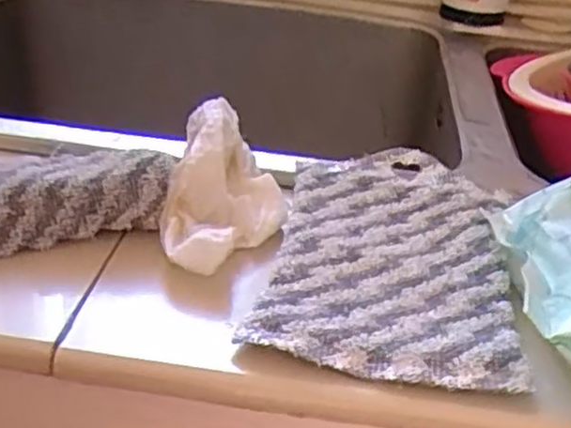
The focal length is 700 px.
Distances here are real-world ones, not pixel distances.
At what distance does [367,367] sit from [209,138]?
4.11 inches

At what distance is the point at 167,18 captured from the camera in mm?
627

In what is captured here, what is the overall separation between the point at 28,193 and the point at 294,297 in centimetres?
10.3

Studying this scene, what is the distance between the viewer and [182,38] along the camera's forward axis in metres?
0.66

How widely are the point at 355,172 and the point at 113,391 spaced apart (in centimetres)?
14.2

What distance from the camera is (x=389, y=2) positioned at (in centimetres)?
61.4

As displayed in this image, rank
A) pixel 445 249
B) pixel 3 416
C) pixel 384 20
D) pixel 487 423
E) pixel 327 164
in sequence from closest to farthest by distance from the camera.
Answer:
pixel 487 423, pixel 3 416, pixel 445 249, pixel 327 164, pixel 384 20

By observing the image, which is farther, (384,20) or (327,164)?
(384,20)

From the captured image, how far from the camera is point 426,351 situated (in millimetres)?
222

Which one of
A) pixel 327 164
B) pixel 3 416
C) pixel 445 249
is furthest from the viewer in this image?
pixel 327 164

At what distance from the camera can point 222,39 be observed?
67.4 cm

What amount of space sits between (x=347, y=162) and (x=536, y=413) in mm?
139

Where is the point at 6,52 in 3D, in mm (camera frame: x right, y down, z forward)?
(-232, -135, 586)

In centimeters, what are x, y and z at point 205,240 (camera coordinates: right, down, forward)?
(-2.8, 0.9, 24.7)

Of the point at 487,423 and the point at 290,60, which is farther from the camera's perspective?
the point at 290,60

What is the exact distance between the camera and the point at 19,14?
557 mm

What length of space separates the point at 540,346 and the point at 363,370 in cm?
6.1

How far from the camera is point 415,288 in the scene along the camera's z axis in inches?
9.87

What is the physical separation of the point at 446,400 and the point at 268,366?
5.5cm

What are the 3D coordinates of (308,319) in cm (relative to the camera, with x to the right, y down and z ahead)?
(0.7, 3.4, 22.9)

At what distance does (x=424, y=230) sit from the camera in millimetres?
283

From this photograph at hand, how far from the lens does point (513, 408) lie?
213 mm

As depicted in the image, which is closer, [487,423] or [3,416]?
[487,423]
